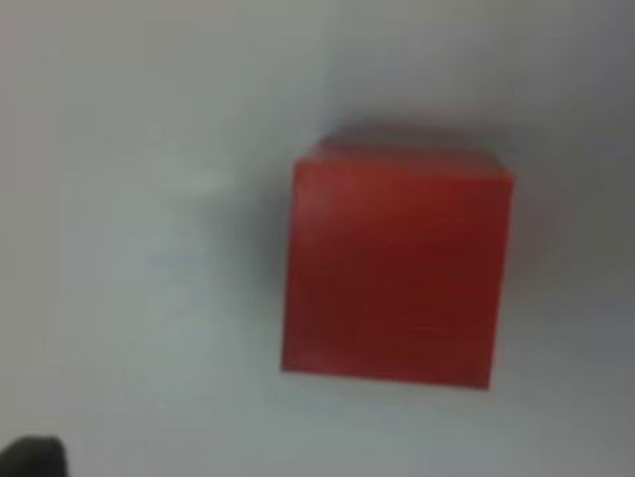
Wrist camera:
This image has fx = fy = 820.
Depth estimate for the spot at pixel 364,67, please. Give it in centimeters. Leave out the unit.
17.7
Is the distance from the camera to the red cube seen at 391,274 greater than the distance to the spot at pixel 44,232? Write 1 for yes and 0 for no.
0
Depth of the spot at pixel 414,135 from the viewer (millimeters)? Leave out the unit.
178
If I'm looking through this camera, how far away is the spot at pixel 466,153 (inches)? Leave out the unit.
6.9
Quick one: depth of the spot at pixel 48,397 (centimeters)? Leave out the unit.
19.7
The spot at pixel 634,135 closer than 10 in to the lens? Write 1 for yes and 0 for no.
1
